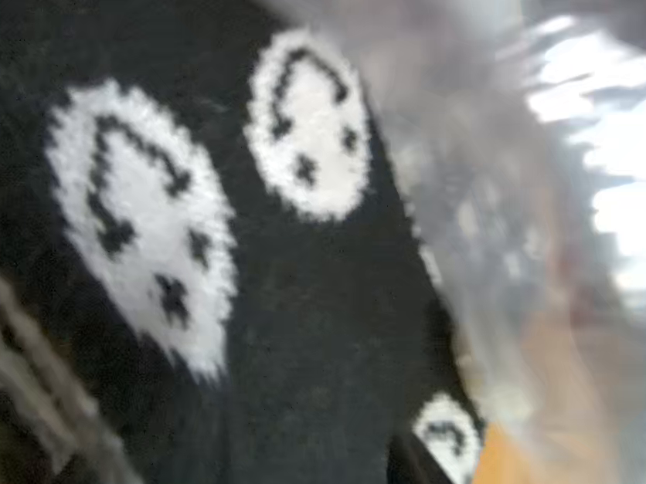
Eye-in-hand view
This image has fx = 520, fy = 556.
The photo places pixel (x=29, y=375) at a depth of 10 centimetres.
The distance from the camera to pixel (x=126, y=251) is 11 centimetres.
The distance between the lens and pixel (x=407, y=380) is 20 centimetres.
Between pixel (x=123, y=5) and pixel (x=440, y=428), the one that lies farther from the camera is pixel (x=440, y=428).
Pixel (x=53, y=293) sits 10 centimetres from the camera.
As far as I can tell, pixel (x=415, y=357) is 21 centimetres from the camera.
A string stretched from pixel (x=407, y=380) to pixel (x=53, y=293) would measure 14 centimetres.
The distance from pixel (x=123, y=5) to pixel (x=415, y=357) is 15 centimetres.
